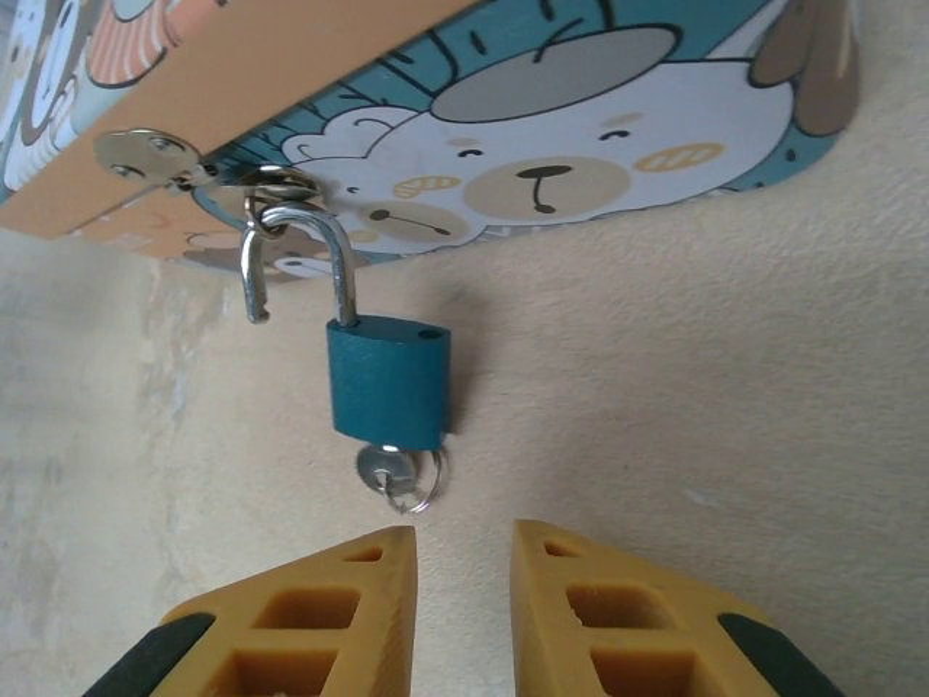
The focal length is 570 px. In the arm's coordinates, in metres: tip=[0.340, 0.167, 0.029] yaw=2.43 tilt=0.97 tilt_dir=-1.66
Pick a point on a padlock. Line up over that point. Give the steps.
Padlock: pixel (389, 381)
Going straight down, the gripper lands at: (522, 556)
Offset right in the picture ≈ -0.015 m
Offset up in the picture ≈ 0.032 m
Picture right, in the arm's axes = (cos(yaw), sin(yaw)) = (cos(2.43), sin(2.43)) = (-0.757, 0.653)
Picture up, in the arm's axes = (-sin(yaw), cos(yaw)) = (-0.653, -0.757)
Move = offset right · picture right + offset up · picture up = -0.015 · (-0.757, 0.653) + 0.032 · (-0.653, -0.757) = (-0.010, -0.034) m
New position = tip + move = (0.340, 0.167) + (-0.010, -0.034) = (0.330, 0.133) m
Distance to move = √((-0.010)² + (-0.034)²) = 0.035 m
Already lined up (within 0.02 m)? 0.035 ≥ 0.02, so no
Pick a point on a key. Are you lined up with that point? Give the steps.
Key: pixel (382, 471)
Going straight down, the gripper lands at: (522, 556)
Offset right in the picture ≈ -0.034 m
Offset up in the picture ≈ 0.017 m
Picture right, in the arm's axes = (cos(yaw), sin(yaw)) = (cos(2.43), sin(2.43)) = (-0.757, 0.653)
Picture up, in the arm's axes = (-sin(yaw), cos(yaw)) = (-0.653, -0.757)
Move = offset right · picture right + offset up · picture up = -0.034 · (-0.757, 0.653) + 0.017 · (-0.653, -0.757) = (0.015, -0.035) m
New position = tip + move = (0.340, 0.167) + (0.015, -0.035) = (0.355, 0.132) m
Distance to move = √(0.015² + (-0.035)²) = 0.038 m
Lined up (within 0.02 m)? 0.038 ≥ 0.02, so no
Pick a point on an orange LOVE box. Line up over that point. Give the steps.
Orange LOVE box: pixel (581, 131)
Going straight down, the gripper lands at: (522, 556)
Offset right in the picture ≈ 0.033 m
Offset up in the picture ≈ 0.058 m
Picture right, in the arm's axes = (cos(yaw), sin(yaw)) = (cos(2.43), sin(2.43)) = (-0.757, 0.653)
Picture up, in the arm's axes = (-sin(yaw), cos(yaw)) = (-0.653, -0.757)
Move = offset right · picture right + offset up · picture up = 0.033 · (-0.757, 0.653) + 0.058 · (-0.653, -0.757) = (-0.063, -0.022) m
New position = tip + move = (0.340, 0.167) + (-0.063, -0.022) = (0.277, 0.145) m
Distance to move = √((-0.063)² + (-0.022)²) = 0.067 m
Already lined up (within 0.02 m)? 0.067 ≥ 0.02, so no
